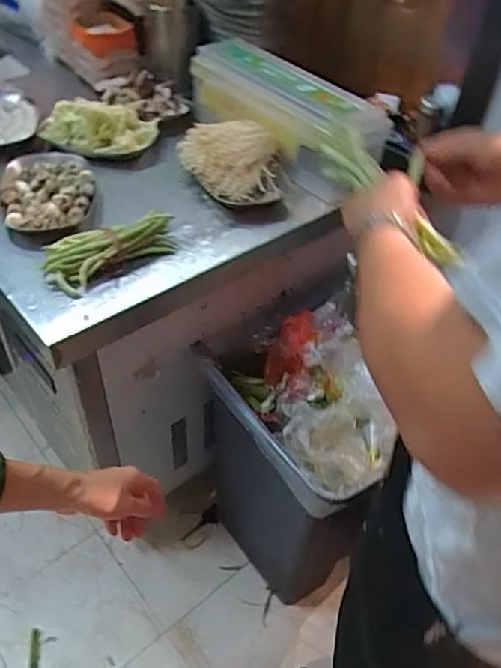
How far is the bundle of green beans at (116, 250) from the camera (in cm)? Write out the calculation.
Opposite edges: (46, 280), (172, 219)
Actual size: about 22.6 cm
Apparent size = sqrt((172 - 46)^2 + (280 - 219)^2) = 140 px
Focal length: about 560 px
Distance from the camera = focal length * actual size / apparent size = 560 * 22.6 / 140 = 90.4 cm
